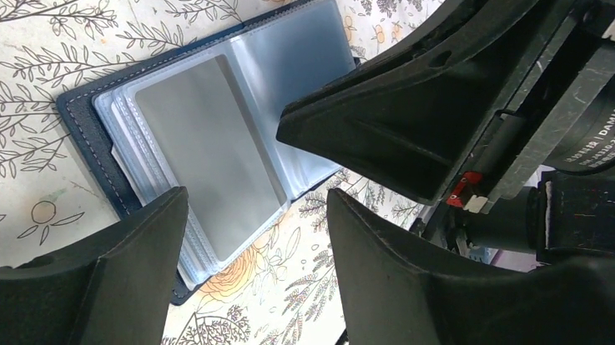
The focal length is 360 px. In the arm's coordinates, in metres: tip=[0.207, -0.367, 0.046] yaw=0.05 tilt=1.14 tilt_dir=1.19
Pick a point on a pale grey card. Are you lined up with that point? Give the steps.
Pale grey card: at (209, 153)
Spot straight below the gripper: (221, 192)
Error right in the image ≈ -0.007 m
Error up in the image ≈ 0.018 m
Image right, in the arm's axes = (cos(yaw), sin(yaw)) = (cos(0.05), sin(0.05)) = (0.999, 0.050)
Image up, in the arm's axes = (-sin(yaw), cos(yaw)) = (-0.050, 0.999)
Move = error right * image right + error up * image up = -0.007 * (0.999, 0.050) + 0.018 * (-0.050, 0.999) = (-0.008, 0.018) m
Target = tip + move = (0.207, -0.367) + (-0.008, 0.018) = (0.199, -0.349) m
Length of the move = sqrt((-0.008)^2 + 0.018^2) = 0.01970 m
Lined up (within 0.02 m)? 0.01970 < 0.02, so yes
